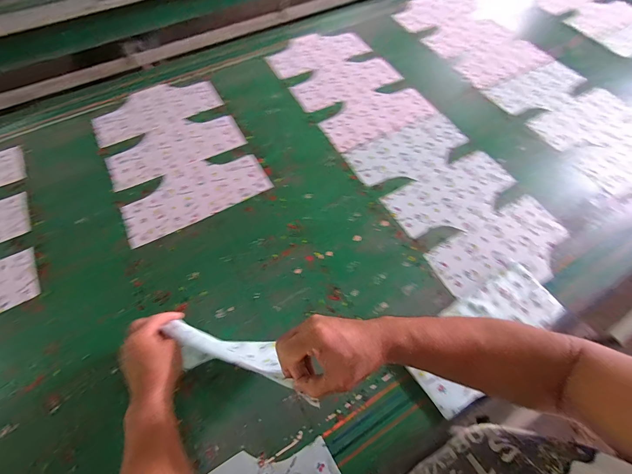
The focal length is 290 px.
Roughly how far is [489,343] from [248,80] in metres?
0.931

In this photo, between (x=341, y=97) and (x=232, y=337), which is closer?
(x=232, y=337)

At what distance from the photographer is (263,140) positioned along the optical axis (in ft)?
2.616

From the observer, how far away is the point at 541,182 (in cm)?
76.4

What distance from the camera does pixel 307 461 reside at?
47.3 centimetres

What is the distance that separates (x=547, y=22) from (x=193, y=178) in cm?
148.9

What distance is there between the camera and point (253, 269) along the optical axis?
618 millimetres

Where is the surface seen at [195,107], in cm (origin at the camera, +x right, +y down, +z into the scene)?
(-35.2, -37.7, 84.9)

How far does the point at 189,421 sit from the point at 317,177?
559 millimetres

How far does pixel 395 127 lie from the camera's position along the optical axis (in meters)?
0.826

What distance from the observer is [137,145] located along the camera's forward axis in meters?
0.775

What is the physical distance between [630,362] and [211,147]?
843mm

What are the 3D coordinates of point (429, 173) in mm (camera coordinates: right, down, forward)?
(289, -162, 739)

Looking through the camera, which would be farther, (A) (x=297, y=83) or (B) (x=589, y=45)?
(B) (x=589, y=45)

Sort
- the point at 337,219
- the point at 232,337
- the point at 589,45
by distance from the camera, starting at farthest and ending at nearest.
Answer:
the point at 589,45
the point at 337,219
the point at 232,337

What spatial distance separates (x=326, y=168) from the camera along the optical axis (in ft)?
2.423

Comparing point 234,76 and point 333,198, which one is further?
point 234,76

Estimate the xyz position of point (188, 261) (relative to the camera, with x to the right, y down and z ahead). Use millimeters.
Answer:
(-275, 53, 627)

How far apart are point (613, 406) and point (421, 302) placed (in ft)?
1.068

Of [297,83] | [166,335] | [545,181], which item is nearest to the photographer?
[166,335]

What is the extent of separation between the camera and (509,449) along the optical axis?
32.5 centimetres

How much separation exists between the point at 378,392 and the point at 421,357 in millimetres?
204

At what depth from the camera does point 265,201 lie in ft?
2.301
